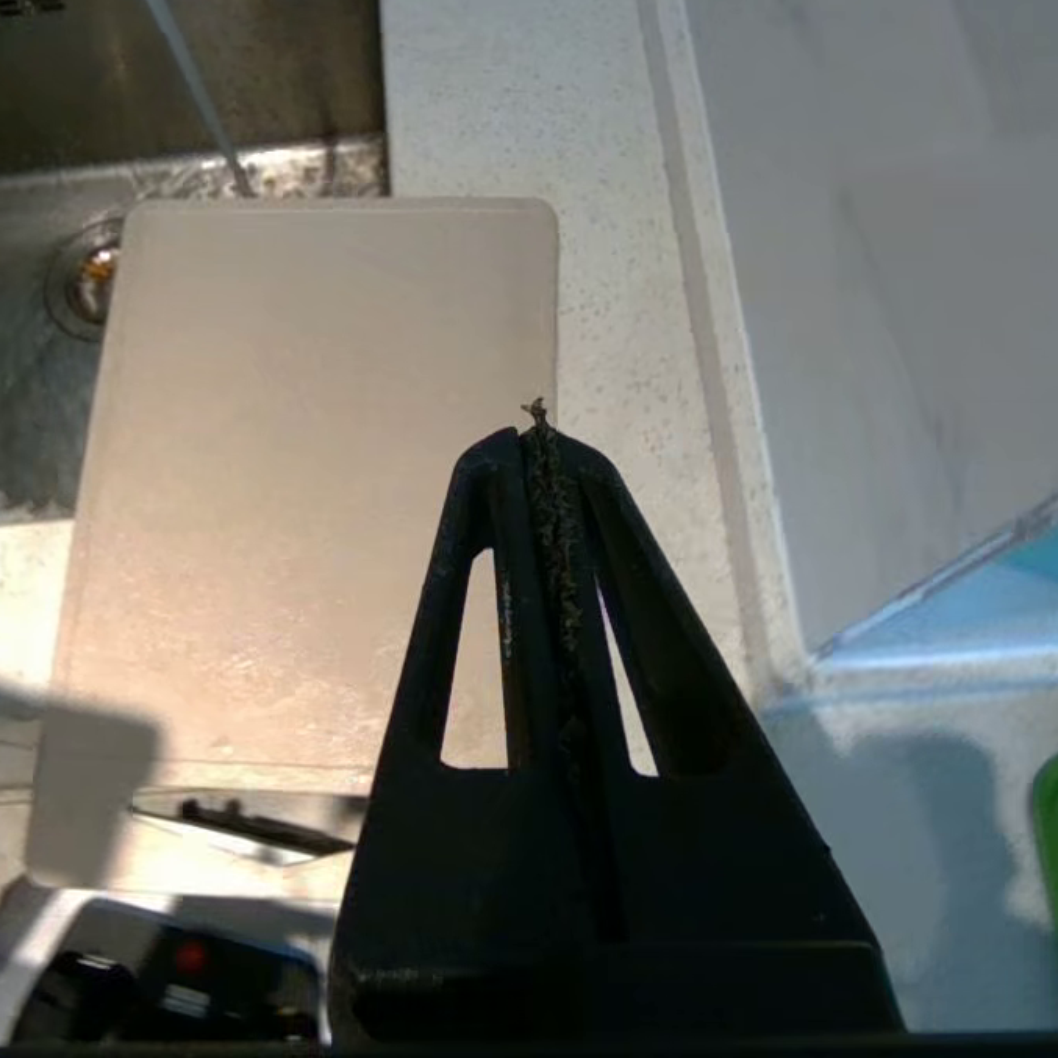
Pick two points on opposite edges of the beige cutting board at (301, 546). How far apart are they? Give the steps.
Physical span ≈ 32.0 cm
Endpoints: (271, 765), (350, 200)
Apparent span = sqrt((350 - 271)^2 + (765 - 200)^2) = 570 px
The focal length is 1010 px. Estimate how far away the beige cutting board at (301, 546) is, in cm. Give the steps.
Distance from the camera = focal length * physical span / apparent span = 1010 * 32.0 / 570 = 56.7 cm
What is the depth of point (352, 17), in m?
0.732
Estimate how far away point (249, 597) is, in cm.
52.4
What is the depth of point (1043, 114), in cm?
23.9
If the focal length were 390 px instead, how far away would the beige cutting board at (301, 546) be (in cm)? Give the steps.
Distance from the camera = focal length * physical span / apparent span = 390 * 32.0 / 570 = 21.9 cm
